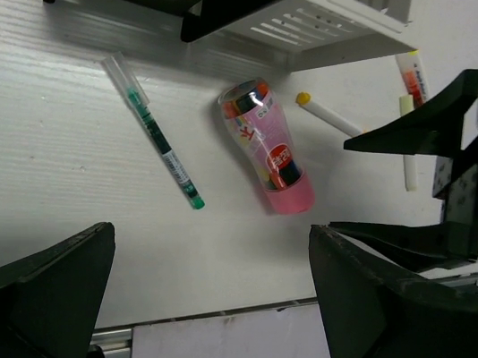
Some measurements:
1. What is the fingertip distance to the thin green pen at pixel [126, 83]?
approx. 16.4 centimetres
